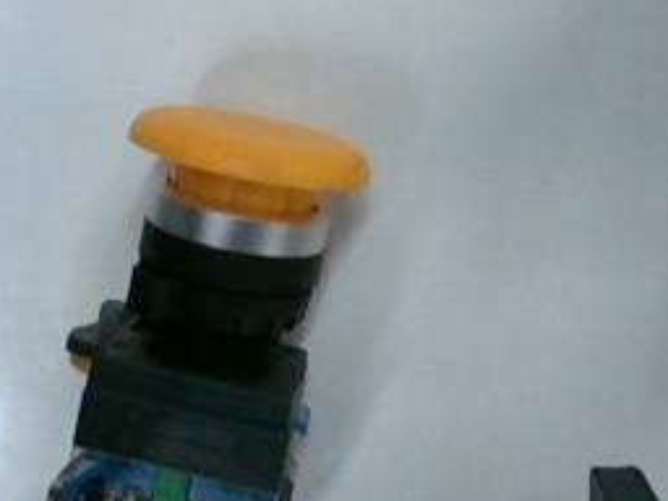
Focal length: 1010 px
Q1. Can you measure the spot at pixel <510, 215> to the spot at pixel <1, 405> in metres?
A1. 0.108 meters

Q2. Estimate how far the button at pixel <202, 350> lies from the spot at pixel <50, 212> in the physical scene. In metres, please. Write "n/a" for anything that's not in the picture.
A2. 0.046 meters

Q3. does the camera sit more than 0.3 meters from the spot at pixel <129, 194>
Reply YES or NO.
A3. NO

